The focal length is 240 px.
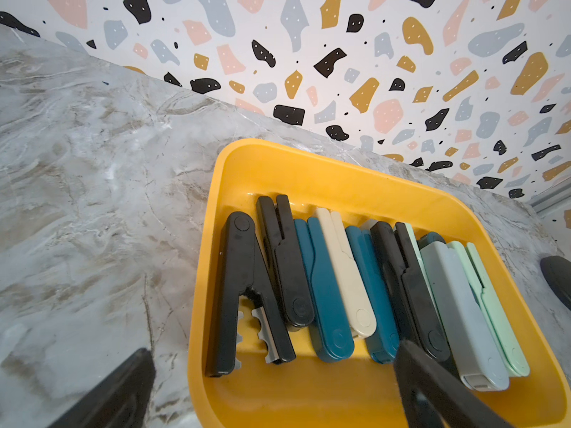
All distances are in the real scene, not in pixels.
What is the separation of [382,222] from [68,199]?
1.083 ft

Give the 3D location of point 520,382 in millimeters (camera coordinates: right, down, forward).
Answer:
(240, 162, 257)

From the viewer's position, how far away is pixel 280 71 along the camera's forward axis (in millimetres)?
371

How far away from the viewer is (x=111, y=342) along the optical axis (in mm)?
175

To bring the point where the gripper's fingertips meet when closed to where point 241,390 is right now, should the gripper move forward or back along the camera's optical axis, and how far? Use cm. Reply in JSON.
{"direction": "forward", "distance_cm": 9.5}

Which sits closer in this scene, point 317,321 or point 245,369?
point 245,369

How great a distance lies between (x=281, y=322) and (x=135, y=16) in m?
0.39

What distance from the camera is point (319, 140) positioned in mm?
423

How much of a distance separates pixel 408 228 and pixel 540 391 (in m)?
0.18

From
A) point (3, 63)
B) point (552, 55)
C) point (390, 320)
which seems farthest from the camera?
point (552, 55)

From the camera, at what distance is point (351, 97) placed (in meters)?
0.41

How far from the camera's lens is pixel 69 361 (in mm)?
160

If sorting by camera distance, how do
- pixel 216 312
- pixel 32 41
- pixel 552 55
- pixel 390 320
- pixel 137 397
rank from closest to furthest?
pixel 137 397 → pixel 216 312 → pixel 390 320 → pixel 32 41 → pixel 552 55

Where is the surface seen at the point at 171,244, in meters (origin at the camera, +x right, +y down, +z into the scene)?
(-0.115, 0.029, 0.233)

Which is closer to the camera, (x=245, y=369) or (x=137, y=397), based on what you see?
(x=137, y=397)

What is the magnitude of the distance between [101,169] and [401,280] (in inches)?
13.10

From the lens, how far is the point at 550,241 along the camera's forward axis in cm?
55.0

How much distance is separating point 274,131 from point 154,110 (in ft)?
0.57

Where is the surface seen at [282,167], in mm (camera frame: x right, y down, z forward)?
(-4, -47, 270)

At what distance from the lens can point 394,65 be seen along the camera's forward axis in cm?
37.9

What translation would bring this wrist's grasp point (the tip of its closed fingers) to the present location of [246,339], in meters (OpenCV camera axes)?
(-0.029, 0.052, 0.117)

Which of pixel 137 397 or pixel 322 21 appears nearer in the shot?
pixel 137 397

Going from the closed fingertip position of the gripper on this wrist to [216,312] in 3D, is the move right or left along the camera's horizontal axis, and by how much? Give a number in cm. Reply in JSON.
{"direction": "left", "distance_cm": 5.0}

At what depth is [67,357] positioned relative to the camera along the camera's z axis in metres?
0.16

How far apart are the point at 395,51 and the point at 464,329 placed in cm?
34.6

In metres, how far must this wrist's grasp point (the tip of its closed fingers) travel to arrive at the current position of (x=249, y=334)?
0.13

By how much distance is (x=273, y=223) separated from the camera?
25.9 centimetres
